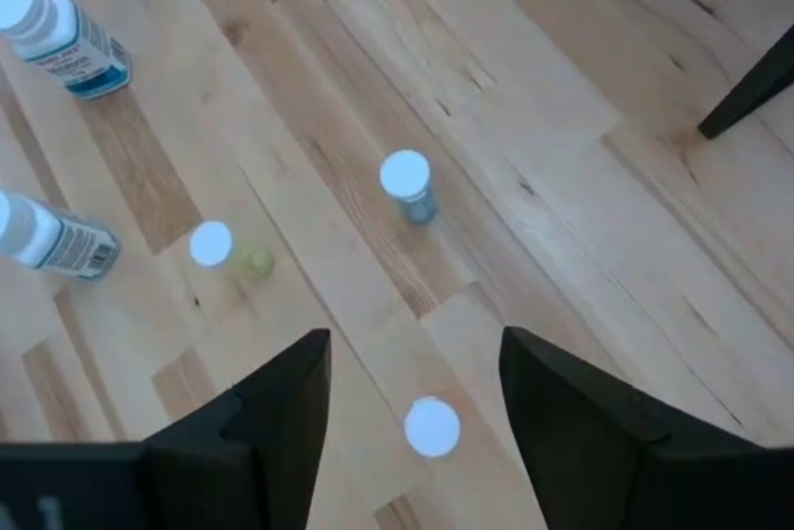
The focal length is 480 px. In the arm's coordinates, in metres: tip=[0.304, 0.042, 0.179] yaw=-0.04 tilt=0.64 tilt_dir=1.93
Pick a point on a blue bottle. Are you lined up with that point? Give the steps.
Blue bottle: at (406, 170)
Going straight down, the gripper lands at: (478, 367)
Offset right in the image ≈ -0.028 m
Offset up in the image ≈ 0.100 m
Image right, in the arm's axes = (cos(yaw), sin(yaw)) = (cos(-0.04), sin(-0.04)) = (0.999, -0.040)
Image up, in the arm's axes = (-sin(yaw), cos(yaw)) = (0.040, 0.999)
Move = offset right × image right + offset up × image up = -0.028 × (0.999, -0.040) + 0.100 × (0.040, 0.999) = (-0.024, 0.101) m
Target = tip + move = (0.304, 0.042) + (-0.024, 0.101) = (0.280, 0.143) m
Length of the move = √((-0.024)² + 0.101²) = 0.104 m
Lined up (within 0.02 m)? 0.104 ≥ 0.02, so no
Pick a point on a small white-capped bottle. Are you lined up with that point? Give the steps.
Small white-capped bottle: at (8, 225)
Going straight down, the gripper lands at: (478, 367)
Offset right in the image ≈ -0.261 m
Offset up in the image ≈ 0.079 m
Image right, in the arm's axes = (cos(yaw), sin(yaw)) = (cos(-0.04), sin(-0.04)) = (0.999, -0.040)
Image up, in the arm's axes = (-sin(yaw), cos(yaw)) = (0.040, 0.999)
Move = offset right × image right + offset up × image up = -0.261 × (0.999, -0.040) + 0.079 × (0.040, 0.999) = (-0.258, 0.089) m
Target = tip + move = (0.304, 0.042) + (-0.258, 0.089) = (0.046, 0.131) m
Length of the move = √((-0.258)² + 0.089²) = 0.273 m
Lined up (within 0.02 m)? 0.273 ≥ 0.02, so no
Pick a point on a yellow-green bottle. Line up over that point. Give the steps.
Yellow-green bottle: at (221, 251)
Going straight down, the gripper lands at: (478, 367)
Offset right in the image ≈ -0.134 m
Offset up in the image ≈ 0.063 m
Image right, in the arm's axes = (cos(yaw), sin(yaw)) = (cos(-0.04), sin(-0.04)) = (0.999, -0.040)
Image up, in the arm's axes = (-sin(yaw), cos(yaw)) = (0.040, 0.999)
Move = offset right × image right + offset up × image up = -0.134 × (0.999, -0.040) + 0.063 × (0.040, 0.999) = (-0.131, 0.068) m
Target = tip + move = (0.304, 0.042) + (-0.131, 0.068) = (0.173, 0.110) m
Length of the move = √((-0.131)² + 0.068²) = 0.148 m
Already lined up (within 0.02 m)? 0.148 ≥ 0.02, so no
